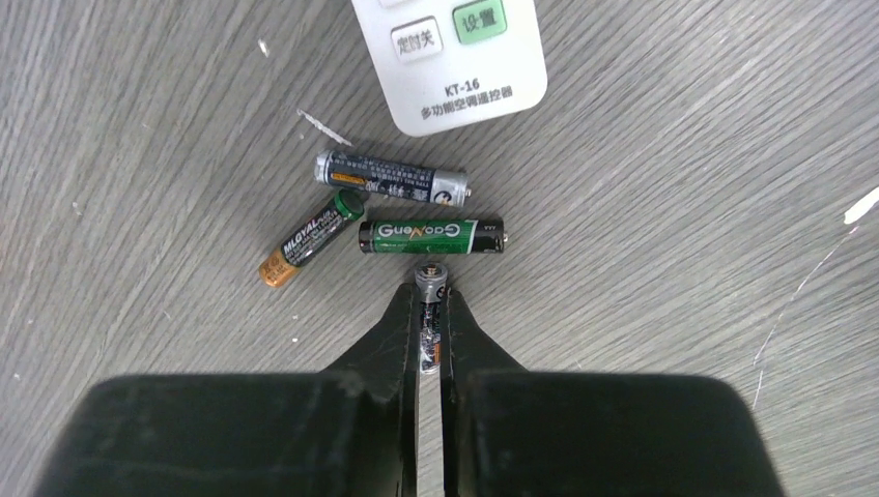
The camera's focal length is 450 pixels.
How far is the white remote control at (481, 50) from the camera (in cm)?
9.4
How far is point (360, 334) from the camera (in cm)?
16.6
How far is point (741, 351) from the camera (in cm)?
14.8
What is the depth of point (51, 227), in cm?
15.8
